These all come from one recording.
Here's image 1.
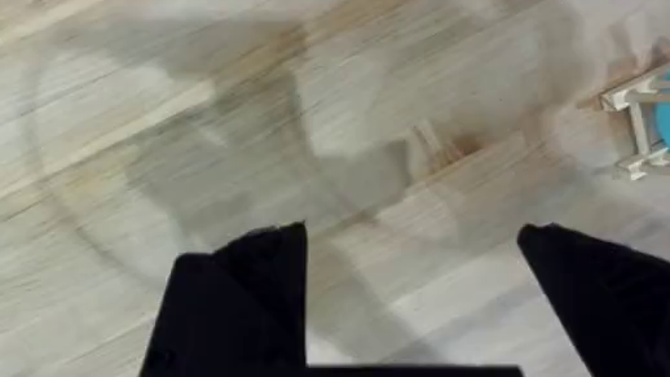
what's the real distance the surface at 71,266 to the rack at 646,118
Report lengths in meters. about 0.51 meters
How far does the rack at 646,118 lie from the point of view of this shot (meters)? about 0.44 meters
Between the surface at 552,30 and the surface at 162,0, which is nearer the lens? the surface at 162,0
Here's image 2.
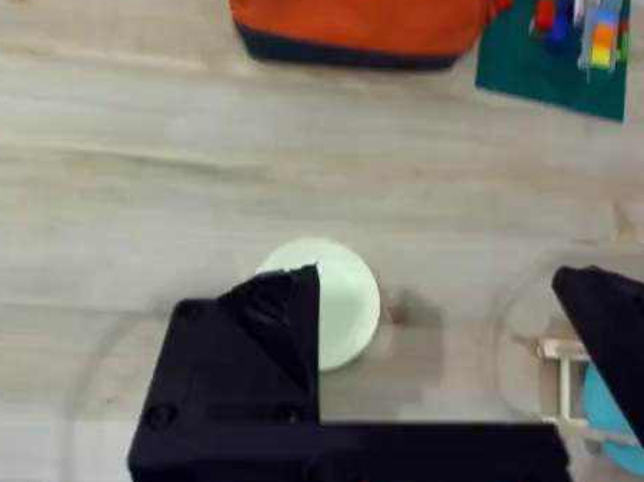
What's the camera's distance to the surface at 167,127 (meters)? about 0.47 meters
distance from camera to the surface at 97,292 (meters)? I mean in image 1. about 0.36 meters
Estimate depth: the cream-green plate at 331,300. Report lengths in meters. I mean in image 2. about 0.46 meters
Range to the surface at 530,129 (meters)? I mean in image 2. about 0.52 meters
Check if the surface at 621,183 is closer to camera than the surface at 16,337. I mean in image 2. nope
